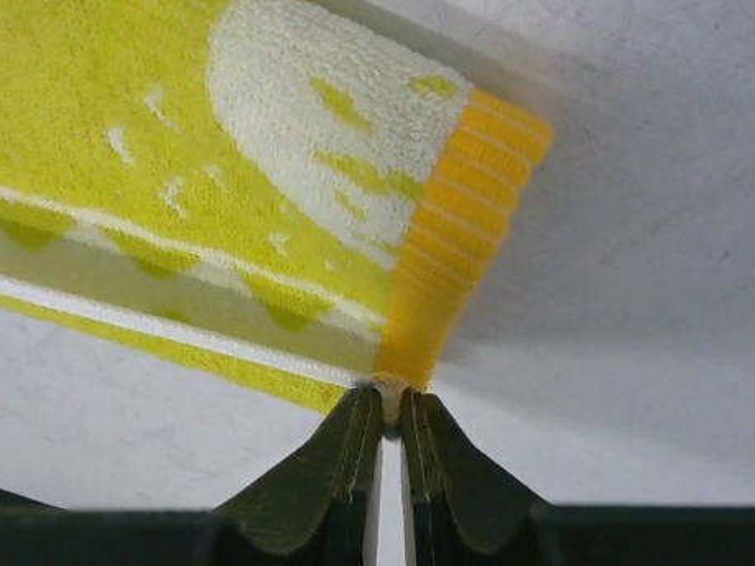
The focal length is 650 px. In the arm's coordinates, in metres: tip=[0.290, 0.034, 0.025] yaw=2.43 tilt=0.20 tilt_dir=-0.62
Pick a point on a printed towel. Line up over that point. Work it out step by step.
Printed towel: pixel (120, 122)
Where the gripper would land: (389, 357)
Gap right in the picture: about -0.054 m
Gap up in the picture: about 0.055 m
Picture right, in the arm's axes = (cos(yaw), sin(yaw)) = (cos(2.43), sin(2.43)) = (-0.757, 0.653)
Picture up, in the arm's axes = (-sin(yaw), cos(yaw)) = (-0.653, -0.757)
Move = gap right * picture right + gap up * picture up = -0.054 * (-0.757, 0.653) + 0.055 * (-0.653, -0.757) = (0.005, -0.077) m
Goal = tip + move = (0.290, 0.034) + (0.005, -0.077) = (0.295, -0.043) m
Length of the move = sqrt(0.005^2 + (-0.077)^2) = 0.077 m
Lined up before moving (within 0.02 m)? 0.077 >= 0.02, so no
